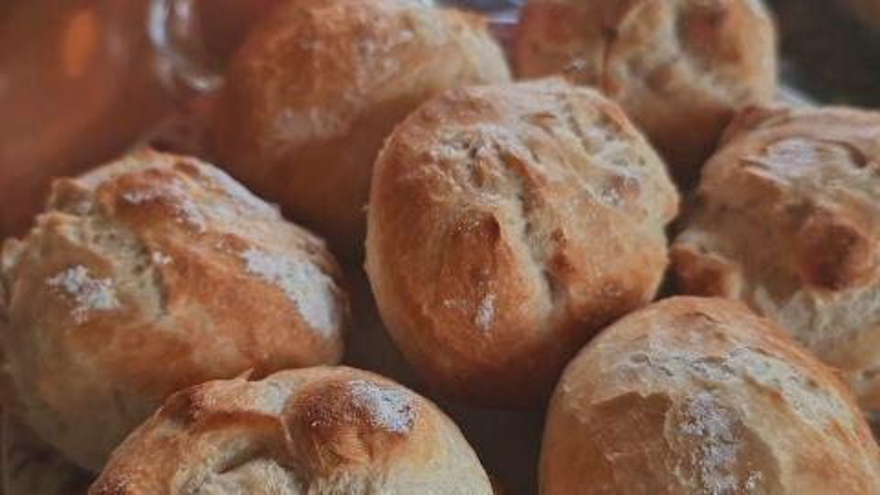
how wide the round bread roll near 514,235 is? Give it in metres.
~0.080 metres
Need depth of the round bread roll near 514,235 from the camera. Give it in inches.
~14.5 inches
